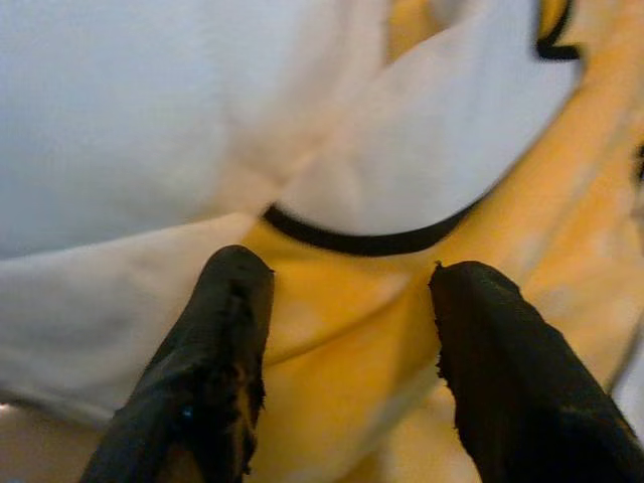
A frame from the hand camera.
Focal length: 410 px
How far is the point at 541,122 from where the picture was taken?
11.6 centimeters or so.
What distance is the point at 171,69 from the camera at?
The camera is 9.8 centimeters from the point at 171,69.
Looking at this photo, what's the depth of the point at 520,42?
I'd say 10.7 centimeters.
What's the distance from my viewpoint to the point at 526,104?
The depth is 11.1 centimeters.
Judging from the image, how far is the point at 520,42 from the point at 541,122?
Just about 2.3 centimeters.
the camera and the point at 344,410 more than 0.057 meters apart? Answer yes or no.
yes
